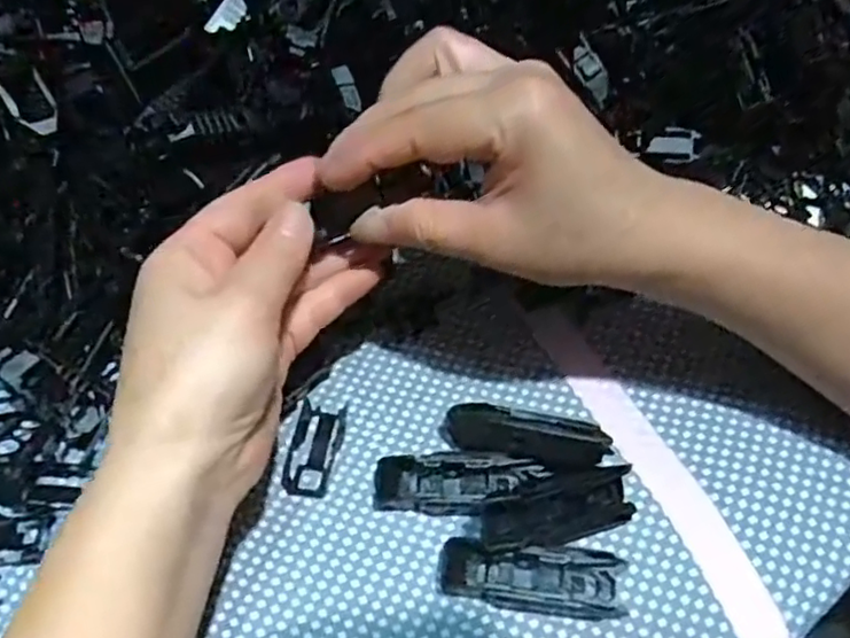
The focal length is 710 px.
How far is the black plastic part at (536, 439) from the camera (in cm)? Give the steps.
Edges: (444, 421), (612, 452)
Real span ≈ 7.1 cm
Span in the image = √((612 - 444)² + (452 - 421)²) = 171 px
Depth = focal length · real span / span in the image = 710 · 7.1 / 171 = 29.5 cm
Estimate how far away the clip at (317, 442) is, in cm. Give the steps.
Edges: (325, 411), (299, 496)
Real span ≈ 3.8 cm
Span in the image = √((325 - 299)² + (496 - 411)²) = 89 px
Depth = focal length · real span / span in the image = 710 · 3.8 / 89 = 30.3 cm
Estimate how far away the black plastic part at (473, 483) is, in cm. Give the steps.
Edges: (373, 477), (550, 476)
Real span ≈ 7.1 cm
Span in the image = √((550 - 373)² + (477 - 476)²) = 177 px
Depth = focal length · real span / span in the image = 710 · 7.1 / 177 = 28.5 cm
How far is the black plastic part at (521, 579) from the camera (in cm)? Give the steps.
Edges: (439, 571), (616, 586)
Real span ≈ 6.6 cm
Span in the image = √((616 - 439)² + (586 - 571)²) = 178 px
Depth = focal length · real span / span in the image = 710 · 6.6 / 178 = 26.3 cm
